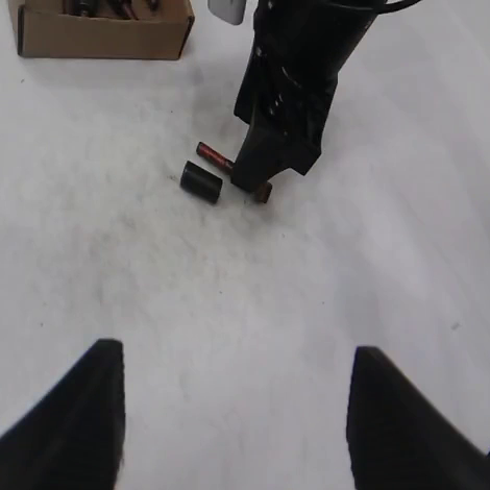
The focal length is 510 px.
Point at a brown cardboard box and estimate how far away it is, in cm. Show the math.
Location: (47, 31)
Edge pixels: (14, 29), (190, 29)
Span in the image = 190 - 14 = 176 px
Physical span ≈ 12.1 cm
Depth = focal length · physical span / span in the image = 510 · 12.1 / 176 = 35.1 cm
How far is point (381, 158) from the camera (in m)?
0.466
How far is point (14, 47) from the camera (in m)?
0.363
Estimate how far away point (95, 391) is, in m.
0.095
